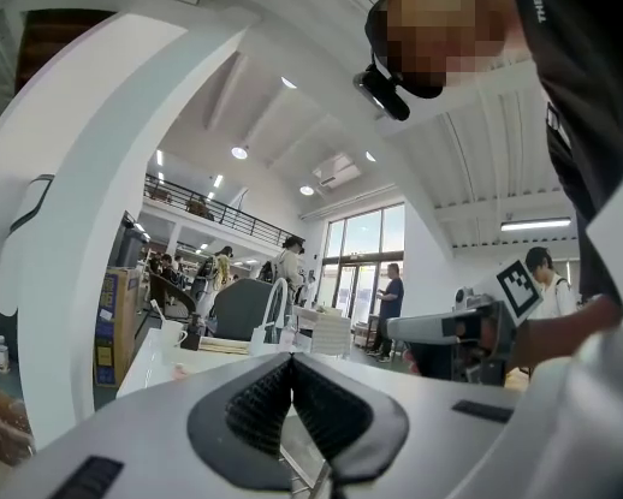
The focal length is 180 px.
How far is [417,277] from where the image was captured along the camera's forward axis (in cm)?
438.3

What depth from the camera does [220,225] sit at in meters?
5.513

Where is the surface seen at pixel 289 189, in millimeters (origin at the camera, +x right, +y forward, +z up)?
(-869, 7266, 2471)

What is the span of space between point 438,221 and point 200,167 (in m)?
6.514

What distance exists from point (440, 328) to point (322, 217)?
752.4 cm

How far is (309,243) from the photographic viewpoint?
766.3 centimetres

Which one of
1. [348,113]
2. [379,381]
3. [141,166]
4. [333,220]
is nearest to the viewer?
[379,381]

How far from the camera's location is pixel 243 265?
6694 millimetres

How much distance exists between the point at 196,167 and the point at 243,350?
250.49 inches

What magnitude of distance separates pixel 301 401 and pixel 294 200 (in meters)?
7.715

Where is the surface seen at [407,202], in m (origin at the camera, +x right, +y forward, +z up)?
(2.831, 5.152, 1.401)

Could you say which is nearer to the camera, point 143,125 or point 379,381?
point 379,381

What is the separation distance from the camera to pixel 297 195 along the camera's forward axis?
754.5cm

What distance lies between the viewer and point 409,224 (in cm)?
492.6

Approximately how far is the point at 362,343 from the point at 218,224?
17.727ft

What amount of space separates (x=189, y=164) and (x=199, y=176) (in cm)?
51.7

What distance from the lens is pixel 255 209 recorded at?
6.473 meters

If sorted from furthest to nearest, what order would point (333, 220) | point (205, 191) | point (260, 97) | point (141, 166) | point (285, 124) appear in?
point (333, 220)
point (205, 191)
point (285, 124)
point (260, 97)
point (141, 166)

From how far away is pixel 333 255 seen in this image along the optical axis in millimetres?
7010

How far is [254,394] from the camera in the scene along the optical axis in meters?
0.063

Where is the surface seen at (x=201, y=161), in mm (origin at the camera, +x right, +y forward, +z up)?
(-3505, 5060, 2983)

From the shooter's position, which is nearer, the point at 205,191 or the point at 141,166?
the point at 141,166

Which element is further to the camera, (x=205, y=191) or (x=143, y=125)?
(x=205, y=191)
